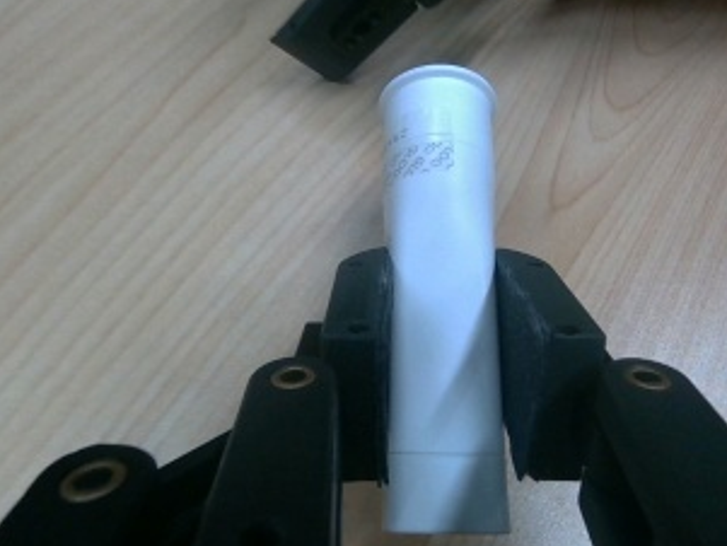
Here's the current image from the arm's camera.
How much more remote from the camera is pixel (x=281, y=97) than pixel (x=701, y=266)?
About 0.037 metres
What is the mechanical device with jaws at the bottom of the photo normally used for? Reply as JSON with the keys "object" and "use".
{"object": "gripper", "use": "grasping and holding objects"}
Which is closer: pixel (x=462, y=71), pixel (x=672, y=30)?
Pixel (x=462, y=71)
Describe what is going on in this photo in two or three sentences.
A black two-jawed gripper is holding a smooth white cylinder with a rimmed end and faint printed marks near its top. Below it is a light wood-grain surface. Part of another dark object shows at the top edge.
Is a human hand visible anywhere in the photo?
No, there isn't one.
If I'm looking through this camera, how far away is the white tube at (x=440, y=230)?
About 0.098 metres
